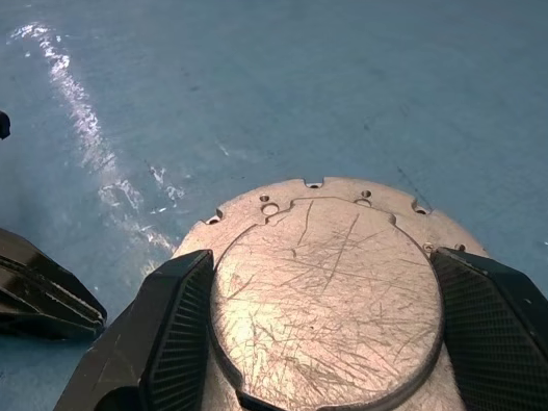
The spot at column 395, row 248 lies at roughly 10.5 centimeters from the camera.
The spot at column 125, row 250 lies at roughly 16.3 centimeters from the camera.
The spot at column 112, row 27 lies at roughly 30.6 centimeters from the camera.
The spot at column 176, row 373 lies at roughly 7.4 centimeters from the camera.
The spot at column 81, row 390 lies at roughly 6.0 centimeters from the camera.
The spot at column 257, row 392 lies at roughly 8.0 centimeters from the camera.
